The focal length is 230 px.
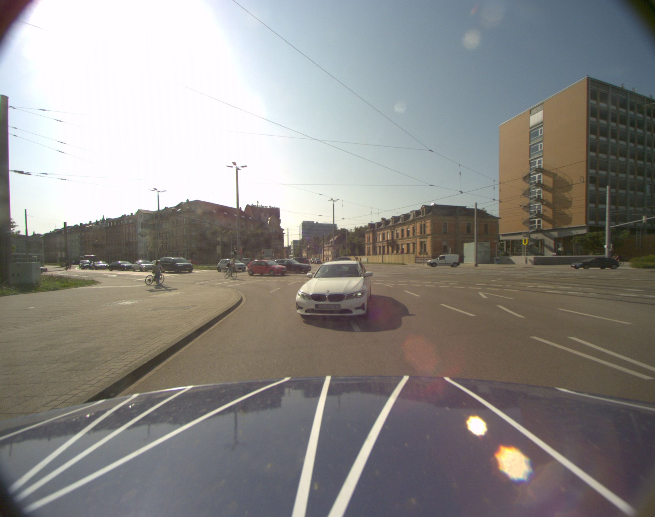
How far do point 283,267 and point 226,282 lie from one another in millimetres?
5276

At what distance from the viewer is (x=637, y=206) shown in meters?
53.6

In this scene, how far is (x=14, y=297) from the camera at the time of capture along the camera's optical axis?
405 inches

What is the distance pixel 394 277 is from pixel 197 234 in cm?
6545

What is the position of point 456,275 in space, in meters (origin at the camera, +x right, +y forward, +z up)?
(10.77, 19.40, -1.19)

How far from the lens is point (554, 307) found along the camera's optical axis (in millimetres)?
7292

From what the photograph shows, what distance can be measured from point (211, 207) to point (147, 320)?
7559cm

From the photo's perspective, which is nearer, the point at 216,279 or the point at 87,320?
the point at 87,320

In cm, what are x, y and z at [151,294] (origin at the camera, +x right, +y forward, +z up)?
(-906, 1179, -169)

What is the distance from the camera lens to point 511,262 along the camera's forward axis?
136 feet

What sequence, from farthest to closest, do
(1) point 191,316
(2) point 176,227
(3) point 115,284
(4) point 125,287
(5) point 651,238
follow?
(2) point 176,227, (5) point 651,238, (3) point 115,284, (4) point 125,287, (1) point 191,316

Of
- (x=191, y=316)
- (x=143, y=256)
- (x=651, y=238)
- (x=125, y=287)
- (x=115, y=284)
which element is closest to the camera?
(x=191, y=316)

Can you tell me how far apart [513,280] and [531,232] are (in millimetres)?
58474

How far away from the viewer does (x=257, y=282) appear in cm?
1645

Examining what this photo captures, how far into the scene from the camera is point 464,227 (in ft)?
175

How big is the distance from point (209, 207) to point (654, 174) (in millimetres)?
116941

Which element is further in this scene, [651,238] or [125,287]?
[651,238]

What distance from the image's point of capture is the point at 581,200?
48313mm

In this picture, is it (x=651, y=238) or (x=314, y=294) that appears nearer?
(x=314, y=294)

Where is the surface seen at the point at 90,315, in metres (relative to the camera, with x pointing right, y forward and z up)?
(-7.63, 7.37, -1.74)

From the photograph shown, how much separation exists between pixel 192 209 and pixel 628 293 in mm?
79215

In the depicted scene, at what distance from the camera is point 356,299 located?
5.89 meters

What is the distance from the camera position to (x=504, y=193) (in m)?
63.5
